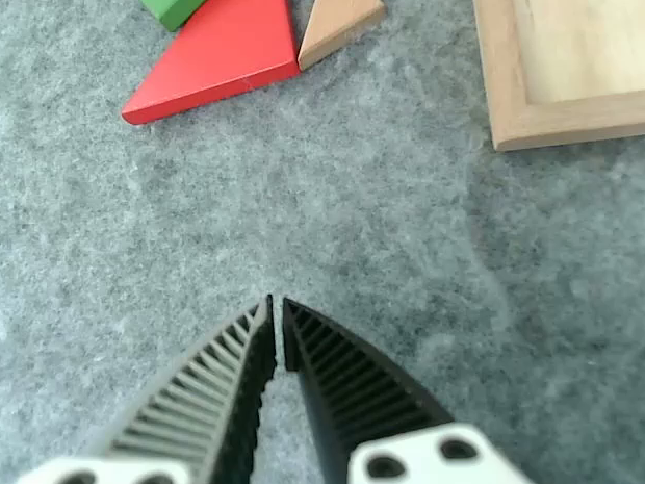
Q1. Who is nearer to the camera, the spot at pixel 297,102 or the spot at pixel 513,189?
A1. spot at pixel 513,189

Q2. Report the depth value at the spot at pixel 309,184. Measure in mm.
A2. 166

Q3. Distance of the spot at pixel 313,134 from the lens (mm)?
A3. 169

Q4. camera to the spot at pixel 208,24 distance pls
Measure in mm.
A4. 181

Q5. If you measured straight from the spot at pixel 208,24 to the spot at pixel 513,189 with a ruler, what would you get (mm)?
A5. 127

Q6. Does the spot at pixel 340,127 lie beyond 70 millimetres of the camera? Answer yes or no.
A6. yes

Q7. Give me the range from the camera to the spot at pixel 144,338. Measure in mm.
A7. 170

